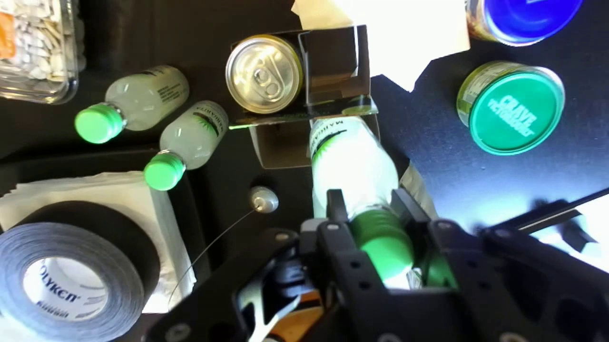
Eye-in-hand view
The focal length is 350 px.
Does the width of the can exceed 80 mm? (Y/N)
N

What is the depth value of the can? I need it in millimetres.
261 mm

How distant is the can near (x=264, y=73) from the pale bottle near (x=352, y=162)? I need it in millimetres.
112 mm

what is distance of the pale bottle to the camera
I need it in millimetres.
194 mm

